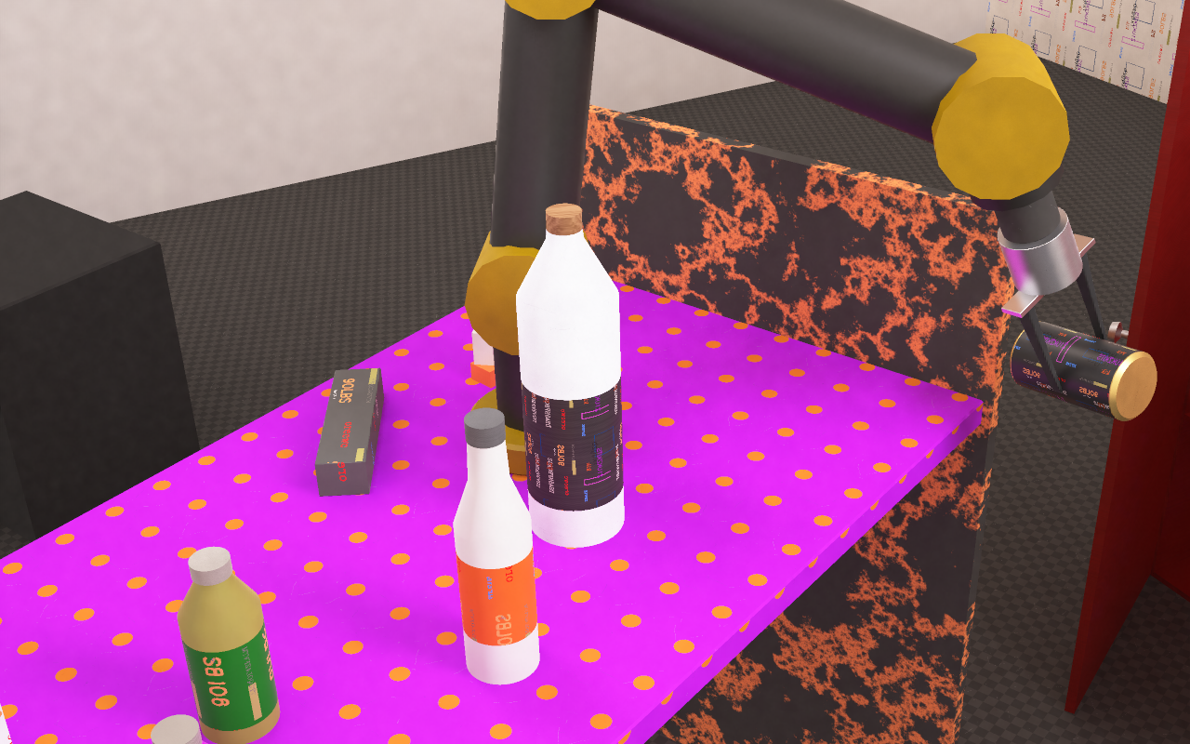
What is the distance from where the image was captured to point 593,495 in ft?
4.302

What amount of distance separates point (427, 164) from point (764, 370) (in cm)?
260.3

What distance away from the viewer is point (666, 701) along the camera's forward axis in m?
1.166

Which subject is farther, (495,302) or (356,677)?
(495,302)

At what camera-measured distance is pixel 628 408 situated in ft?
5.062

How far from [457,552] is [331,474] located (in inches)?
12.18

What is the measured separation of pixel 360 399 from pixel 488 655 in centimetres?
41.8

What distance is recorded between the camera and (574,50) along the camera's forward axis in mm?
1256

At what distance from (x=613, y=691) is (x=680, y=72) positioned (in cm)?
343.6

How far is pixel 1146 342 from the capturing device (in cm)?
186.7

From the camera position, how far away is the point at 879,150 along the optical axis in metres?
4.051

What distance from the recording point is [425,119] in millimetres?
4069

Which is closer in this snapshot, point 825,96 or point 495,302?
point 825,96

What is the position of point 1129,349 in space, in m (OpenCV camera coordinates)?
(0.485, -0.021, 1.342)

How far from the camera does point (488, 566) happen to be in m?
1.122

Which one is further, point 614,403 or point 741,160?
point 741,160

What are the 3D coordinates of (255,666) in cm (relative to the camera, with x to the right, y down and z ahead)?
(-25.4, 22.0, 110.6)
